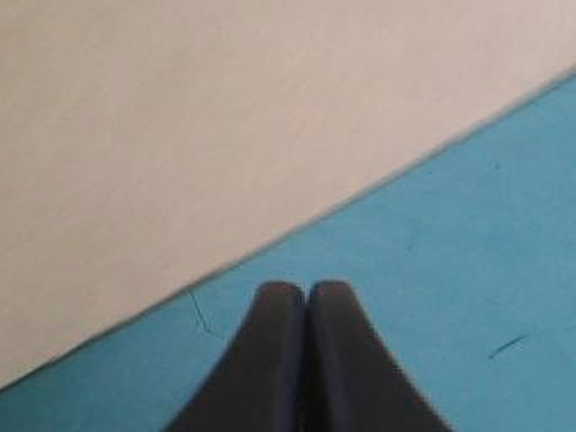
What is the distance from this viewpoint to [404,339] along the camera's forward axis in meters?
0.228

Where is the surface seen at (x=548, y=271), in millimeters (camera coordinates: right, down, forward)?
(72, 15, 235)

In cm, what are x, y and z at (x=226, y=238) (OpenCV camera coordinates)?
(-1.7, 0.6, 23.3)

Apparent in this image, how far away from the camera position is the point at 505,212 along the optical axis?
239 mm

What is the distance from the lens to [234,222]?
0.234 metres

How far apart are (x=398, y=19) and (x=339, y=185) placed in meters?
0.058

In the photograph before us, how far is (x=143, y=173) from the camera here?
9.26 inches

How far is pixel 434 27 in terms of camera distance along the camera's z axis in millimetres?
254

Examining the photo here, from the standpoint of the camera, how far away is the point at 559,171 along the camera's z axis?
243mm

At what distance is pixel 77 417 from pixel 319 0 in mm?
137

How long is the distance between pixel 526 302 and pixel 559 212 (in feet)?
0.093

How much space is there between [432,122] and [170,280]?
0.290 ft

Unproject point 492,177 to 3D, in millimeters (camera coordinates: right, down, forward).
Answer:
(59, -11, 242)

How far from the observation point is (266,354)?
3.85 inches

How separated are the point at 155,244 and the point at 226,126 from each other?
40 mm

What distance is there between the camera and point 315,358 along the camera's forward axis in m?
0.099

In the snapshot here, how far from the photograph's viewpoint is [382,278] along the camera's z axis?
23.3cm

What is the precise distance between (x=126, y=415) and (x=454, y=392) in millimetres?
85
